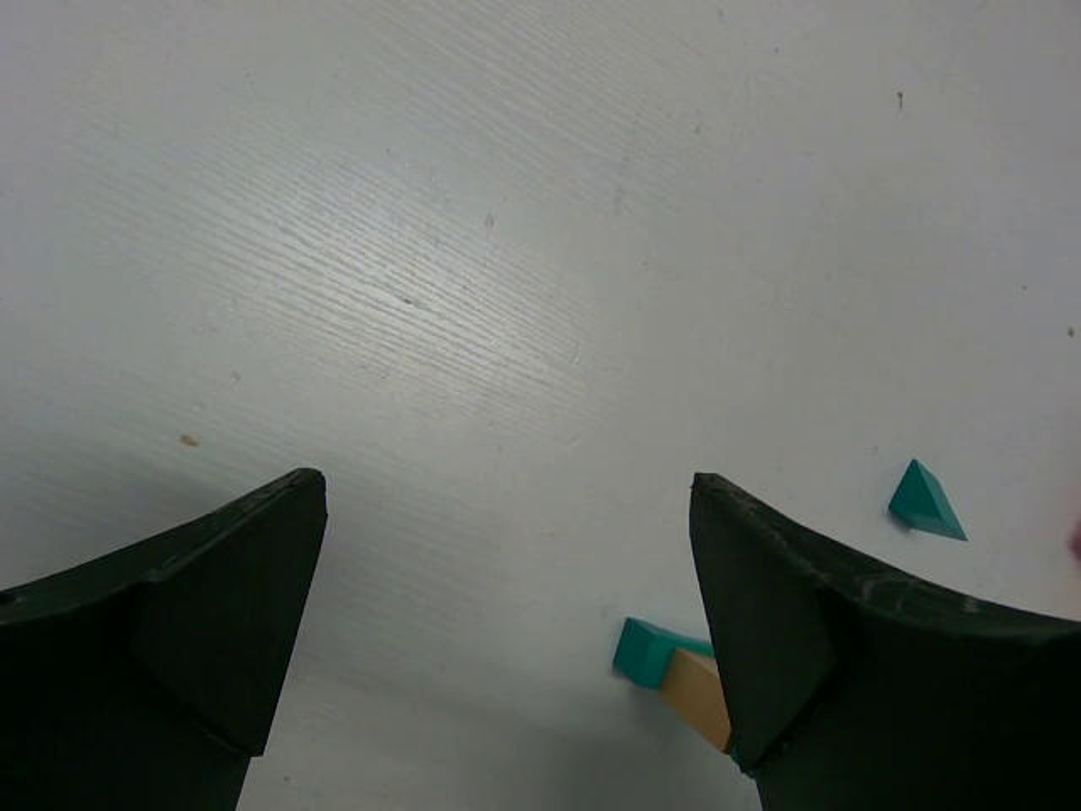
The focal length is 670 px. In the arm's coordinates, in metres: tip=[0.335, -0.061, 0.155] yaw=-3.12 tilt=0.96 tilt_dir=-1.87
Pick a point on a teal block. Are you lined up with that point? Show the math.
Teal block: at (921, 506)
Spot straight below the gripper: (382, 452)
Error right in the image ≈ 0.296 m
Error up in the image ≈ -0.036 m
Image right, in the arm's axes = (cos(yaw), sin(yaw)) = (cos(-3.12), sin(-3.12)) = (-1.000, -0.022)
Image up, in the arm's axes = (-sin(yaw), cos(yaw)) = (0.022, -1.000)
Move = error right * image right + error up * image up = 0.296 * (-1.000, -0.022) + (-0.036) * (0.022, -1.000) = (-0.297, 0.029) m
New position = tip + move = (0.335, -0.061) + (-0.297, 0.029) = (0.038, -0.032) m
Distance to move = sqrt((-0.297)^2 + 0.029^2) = 0.298 m
Lined up (within 0.02 m)? 0.298 >= 0.02, so no
